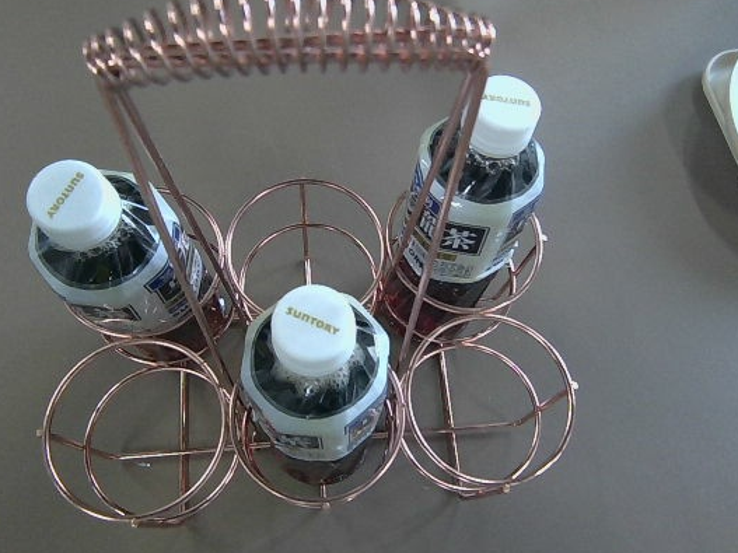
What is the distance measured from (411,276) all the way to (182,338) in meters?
0.13

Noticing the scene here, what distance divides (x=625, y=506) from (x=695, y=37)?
0.41 metres

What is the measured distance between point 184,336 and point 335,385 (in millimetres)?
143

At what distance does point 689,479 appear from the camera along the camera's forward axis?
43.1cm

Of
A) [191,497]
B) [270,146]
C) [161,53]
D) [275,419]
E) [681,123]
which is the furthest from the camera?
[681,123]

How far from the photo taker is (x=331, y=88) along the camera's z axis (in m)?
0.53

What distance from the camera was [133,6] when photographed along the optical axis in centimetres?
54.8

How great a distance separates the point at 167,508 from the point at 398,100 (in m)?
0.35

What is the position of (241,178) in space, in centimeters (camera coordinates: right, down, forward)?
(-9.6, -7.4, 49.5)

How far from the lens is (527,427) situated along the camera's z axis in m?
0.44

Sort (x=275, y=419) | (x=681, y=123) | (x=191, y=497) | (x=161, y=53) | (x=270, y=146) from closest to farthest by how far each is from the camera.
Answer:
(x=161, y=53) → (x=275, y=419) → (x=191, y=497) → (x=270, y=146) → (x=681, y=123)

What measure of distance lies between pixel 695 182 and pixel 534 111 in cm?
31.3

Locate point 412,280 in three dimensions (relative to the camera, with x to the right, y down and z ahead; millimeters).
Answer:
(25, 2, 373)

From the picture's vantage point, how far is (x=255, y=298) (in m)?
0.46

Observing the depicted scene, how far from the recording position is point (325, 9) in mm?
151

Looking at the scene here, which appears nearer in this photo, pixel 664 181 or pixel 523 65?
pixel 664 181

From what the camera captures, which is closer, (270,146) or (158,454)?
(158,454)

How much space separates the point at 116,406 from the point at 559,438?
0.30m

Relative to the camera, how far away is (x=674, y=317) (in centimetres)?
47.5

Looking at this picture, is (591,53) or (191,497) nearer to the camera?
(191,497)

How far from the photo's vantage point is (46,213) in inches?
9.47

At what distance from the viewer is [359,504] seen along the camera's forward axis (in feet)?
1.35

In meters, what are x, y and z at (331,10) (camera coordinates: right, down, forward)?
(-0.009, -0.061, 0.152)
